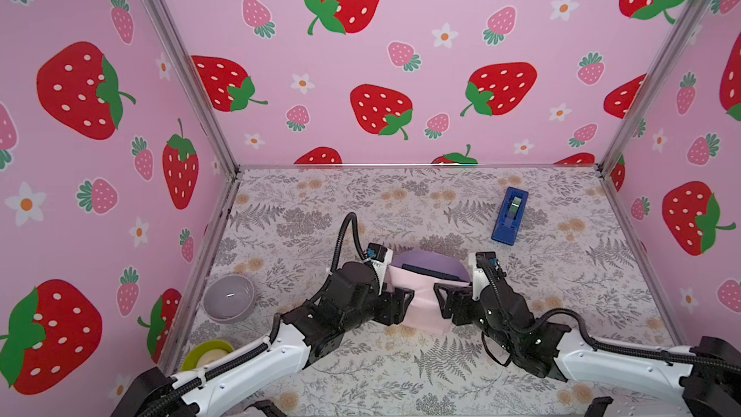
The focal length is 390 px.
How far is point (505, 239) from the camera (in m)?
1.05
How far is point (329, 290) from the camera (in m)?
0.64
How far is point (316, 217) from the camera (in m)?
1.12
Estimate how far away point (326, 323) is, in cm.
61.6
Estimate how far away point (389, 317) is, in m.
0.73
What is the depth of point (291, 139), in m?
1.19
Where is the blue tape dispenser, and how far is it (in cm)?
(509, 217), 104.5 cm
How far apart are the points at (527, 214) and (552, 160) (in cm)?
26.7
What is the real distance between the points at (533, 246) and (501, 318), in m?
0.47
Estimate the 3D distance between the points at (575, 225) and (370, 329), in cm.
63.6
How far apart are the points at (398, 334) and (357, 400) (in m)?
0.16
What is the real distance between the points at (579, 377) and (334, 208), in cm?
76.4
